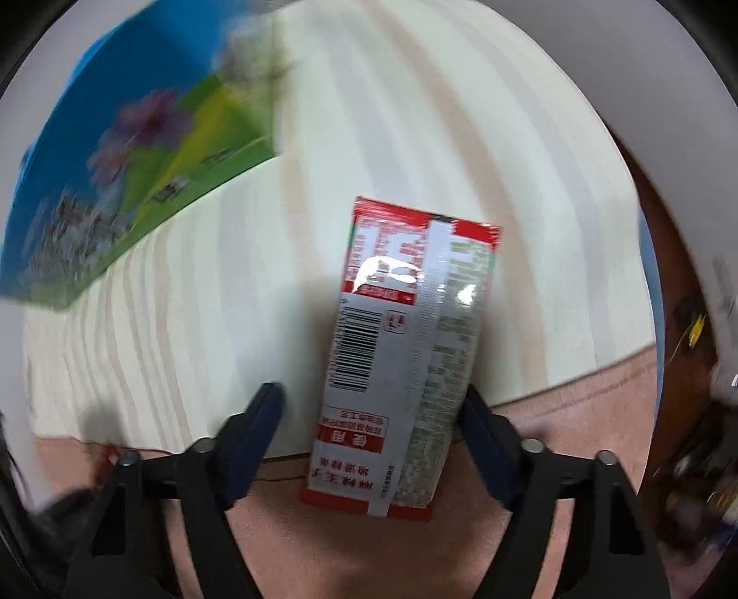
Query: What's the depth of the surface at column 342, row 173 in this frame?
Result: ~10.2 centimeters.
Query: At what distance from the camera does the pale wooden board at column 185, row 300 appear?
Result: ~11.6 centimeters.
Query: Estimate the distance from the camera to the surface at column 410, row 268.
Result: ~9.4 centimeters.
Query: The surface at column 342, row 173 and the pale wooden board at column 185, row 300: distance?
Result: ~9.2 centimeters.
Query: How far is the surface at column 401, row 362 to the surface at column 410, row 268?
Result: ~3.2 centimeters.
